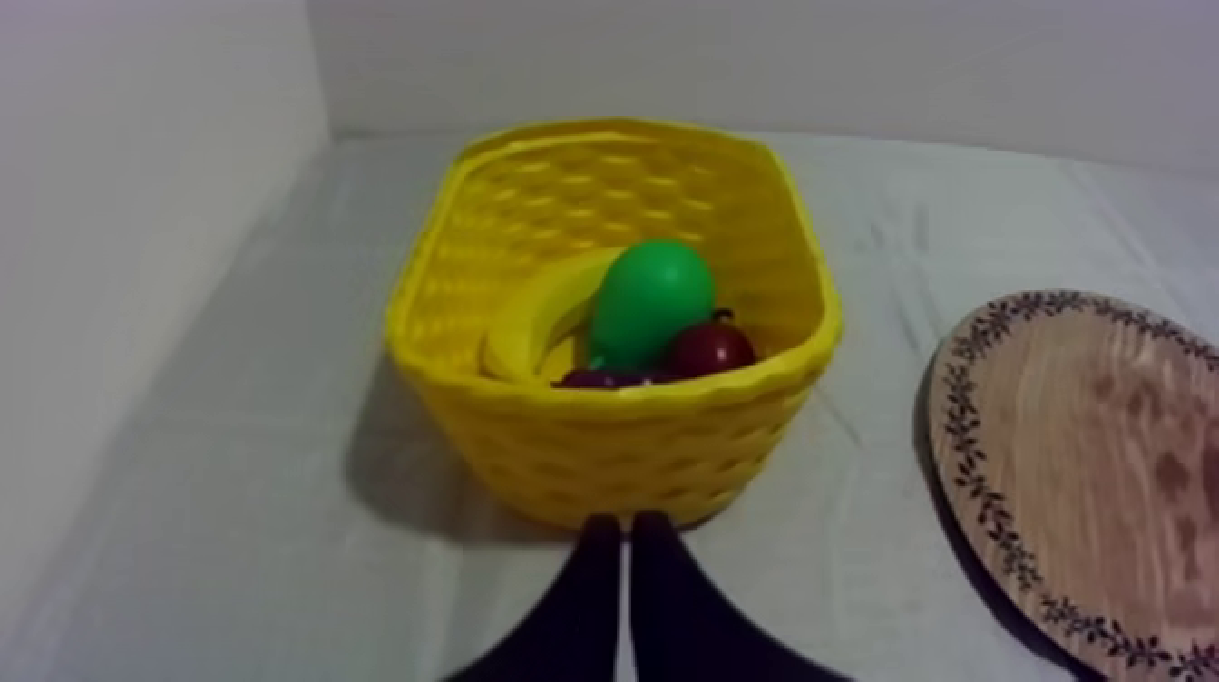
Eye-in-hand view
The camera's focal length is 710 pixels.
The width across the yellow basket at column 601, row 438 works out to 0.178m.
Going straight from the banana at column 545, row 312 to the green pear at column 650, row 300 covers 0.070m.
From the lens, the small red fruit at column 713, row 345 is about 0.342m away.
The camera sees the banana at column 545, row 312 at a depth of 0.397m.
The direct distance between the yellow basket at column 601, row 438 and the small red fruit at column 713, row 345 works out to 0.117m.
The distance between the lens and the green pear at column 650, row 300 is 0.358m.
